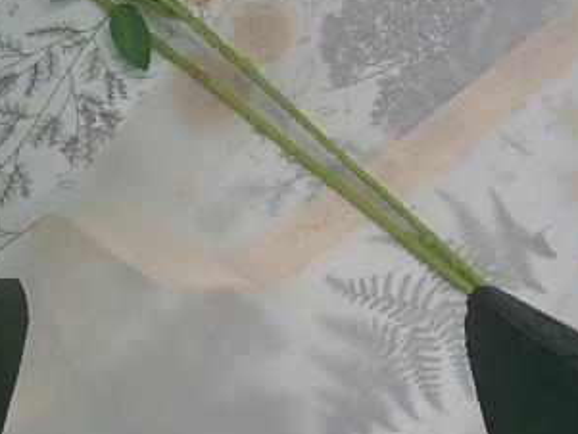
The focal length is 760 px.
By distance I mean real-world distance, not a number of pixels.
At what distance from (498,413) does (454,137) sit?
27.1 centimetres

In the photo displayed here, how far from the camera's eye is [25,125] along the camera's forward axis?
1.207 feet

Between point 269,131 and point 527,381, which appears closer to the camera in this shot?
point 527,381

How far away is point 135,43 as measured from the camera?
0.357 m

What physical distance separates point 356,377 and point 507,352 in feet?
0.859

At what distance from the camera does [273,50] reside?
0.380 meters

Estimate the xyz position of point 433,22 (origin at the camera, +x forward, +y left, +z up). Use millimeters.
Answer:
(389, -73, 100)

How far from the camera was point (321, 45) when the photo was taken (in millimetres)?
383

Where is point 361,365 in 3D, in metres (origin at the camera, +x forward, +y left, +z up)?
(0.384, -0.036, -0.075)

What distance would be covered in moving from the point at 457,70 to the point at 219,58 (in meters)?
0.122

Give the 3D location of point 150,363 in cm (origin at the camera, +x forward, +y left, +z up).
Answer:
(37.3, 6.9, -7.3)

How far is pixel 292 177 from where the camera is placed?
1.250 feet

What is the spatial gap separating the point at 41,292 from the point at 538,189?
25.7cm

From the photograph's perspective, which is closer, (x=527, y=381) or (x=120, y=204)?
(x=527, y=381)

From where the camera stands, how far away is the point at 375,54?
386 millimetres

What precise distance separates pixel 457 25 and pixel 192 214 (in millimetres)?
166

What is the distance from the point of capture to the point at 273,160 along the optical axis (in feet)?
1.247

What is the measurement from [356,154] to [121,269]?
131mm

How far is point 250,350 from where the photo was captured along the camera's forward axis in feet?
1.240

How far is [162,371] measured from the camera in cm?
37.3
